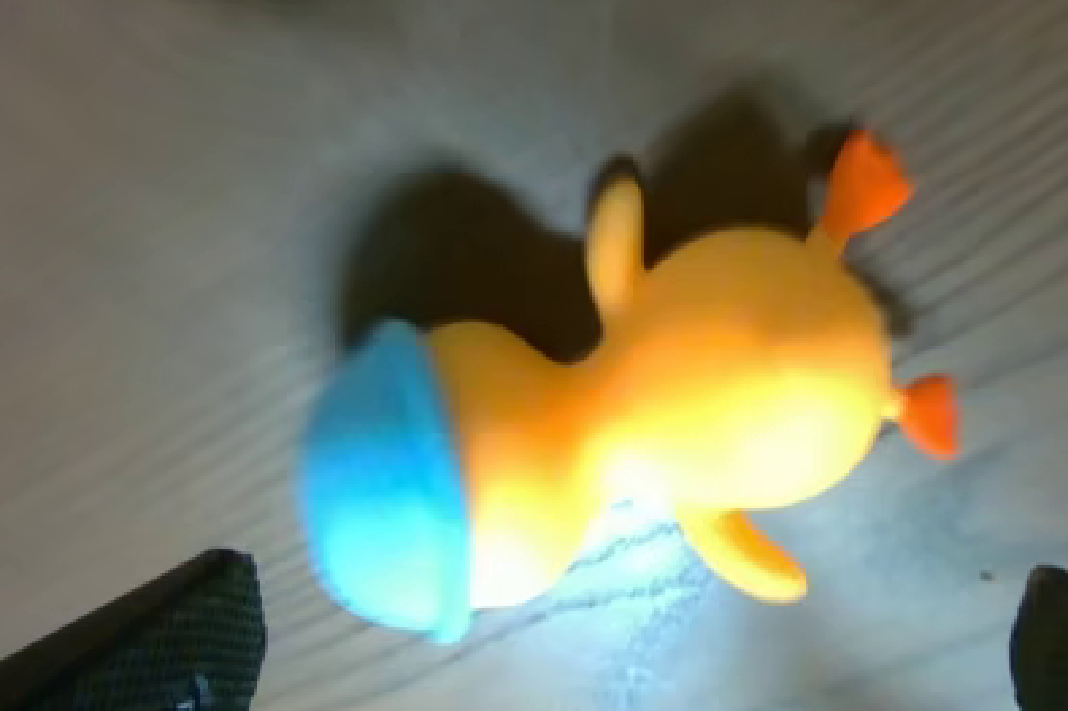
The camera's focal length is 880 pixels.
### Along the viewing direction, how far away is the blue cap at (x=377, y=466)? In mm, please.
135 mm

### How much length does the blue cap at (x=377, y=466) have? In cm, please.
4.7 cm

